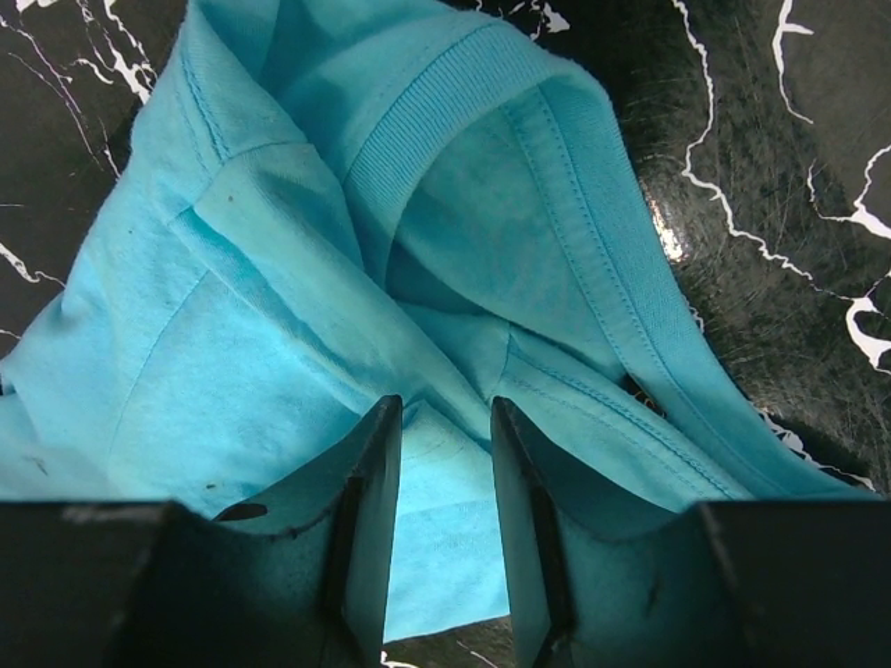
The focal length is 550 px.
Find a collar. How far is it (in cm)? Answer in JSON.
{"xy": [460, 125], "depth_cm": 11.4}
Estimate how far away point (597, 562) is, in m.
0.047
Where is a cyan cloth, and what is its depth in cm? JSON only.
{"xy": [280, 350], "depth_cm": 16.0}
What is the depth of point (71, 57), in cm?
14.3
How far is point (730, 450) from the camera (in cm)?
16.4
